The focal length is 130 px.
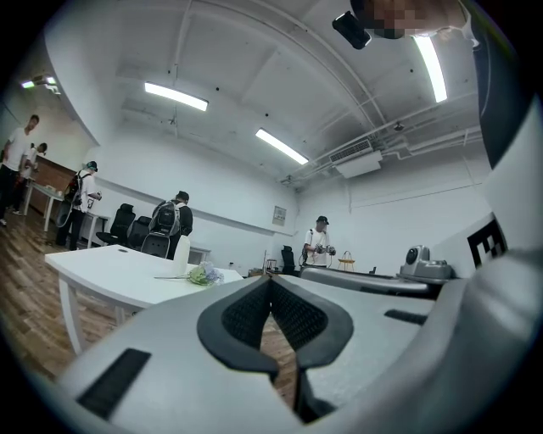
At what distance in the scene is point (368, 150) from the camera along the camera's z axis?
1.865 m

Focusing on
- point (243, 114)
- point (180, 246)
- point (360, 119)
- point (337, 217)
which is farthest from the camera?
point (337, 217)

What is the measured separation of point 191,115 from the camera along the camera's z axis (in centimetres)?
209.2

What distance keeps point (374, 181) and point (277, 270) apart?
10.219 ft

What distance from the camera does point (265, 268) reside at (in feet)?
9.567

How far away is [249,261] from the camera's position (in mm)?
3214

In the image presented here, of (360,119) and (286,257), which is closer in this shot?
(360,119)

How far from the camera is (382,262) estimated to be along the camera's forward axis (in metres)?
1.900

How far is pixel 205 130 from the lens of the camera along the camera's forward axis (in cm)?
255.5

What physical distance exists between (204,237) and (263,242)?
60.99 inches

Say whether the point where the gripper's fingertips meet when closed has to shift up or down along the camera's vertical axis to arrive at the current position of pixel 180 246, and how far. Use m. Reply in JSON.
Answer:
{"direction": "down", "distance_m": 0.100}

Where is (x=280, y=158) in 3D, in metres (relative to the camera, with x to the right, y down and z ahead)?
(0.274, -1.506, 3.242)

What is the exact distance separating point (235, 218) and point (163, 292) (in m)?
2.864

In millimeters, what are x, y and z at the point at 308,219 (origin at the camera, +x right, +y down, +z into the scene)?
(1132, 111, 3700)

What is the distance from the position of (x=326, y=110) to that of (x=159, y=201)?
3.825 meters

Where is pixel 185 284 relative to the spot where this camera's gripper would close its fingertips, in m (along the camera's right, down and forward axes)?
(-0.377, 0.249, 0.351)

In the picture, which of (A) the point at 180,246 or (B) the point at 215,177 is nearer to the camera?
(A) the point at 180,246

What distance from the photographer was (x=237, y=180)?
324.3 cm

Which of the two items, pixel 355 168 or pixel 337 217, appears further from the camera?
pixel 337 217

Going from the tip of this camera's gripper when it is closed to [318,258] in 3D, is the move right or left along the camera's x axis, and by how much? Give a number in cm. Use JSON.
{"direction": "right", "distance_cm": 90.7}

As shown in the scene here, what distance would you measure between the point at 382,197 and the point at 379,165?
65.5 cm

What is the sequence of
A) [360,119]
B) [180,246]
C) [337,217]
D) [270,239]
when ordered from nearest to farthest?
[180,246] < [360,119] < [337,217] < [270,239]

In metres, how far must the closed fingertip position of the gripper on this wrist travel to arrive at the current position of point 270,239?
3.560

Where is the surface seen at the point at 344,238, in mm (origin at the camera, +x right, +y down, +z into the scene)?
(1707, 533, 2665)

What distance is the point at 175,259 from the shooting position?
53.5cm

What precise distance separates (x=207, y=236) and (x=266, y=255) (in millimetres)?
1660

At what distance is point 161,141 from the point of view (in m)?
2.268
